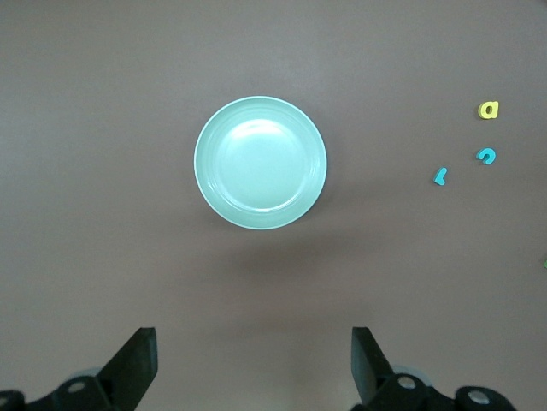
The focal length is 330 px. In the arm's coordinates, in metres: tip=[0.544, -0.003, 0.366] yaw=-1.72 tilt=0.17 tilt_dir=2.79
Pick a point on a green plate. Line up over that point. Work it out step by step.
Green plate: at (261, 156)
Where the gripper would land: (276, 190)
Error right in the picture ≈ -0.023 m
Error up in the picture ≈ 0.053 m
Picture right, in the arm's axes = (cos(yaw), sin(yaw)) = (cos(-1.72), sin(-1.72)) = (-0.149, -0.989)
Picture up, in the arm's axes = (-sin(yaw), cos(yaw)) = (0.989, -0.149)
Move = error right · picture right + error up · picture up = -0.023 · (-0.149, -0.989) + 0.053 · (0.989, -0.149) = (0.056, 0.015) m
Target = tip + move = (0.544, -0.003) + (0.056, 0.015) = (0.600, 0.012) m
Distance to move = √(0.056² + 0.015²) = 0.058 m
Lined up before the move (within 0.02 m)? 0.058 ≥ 0.02, so no
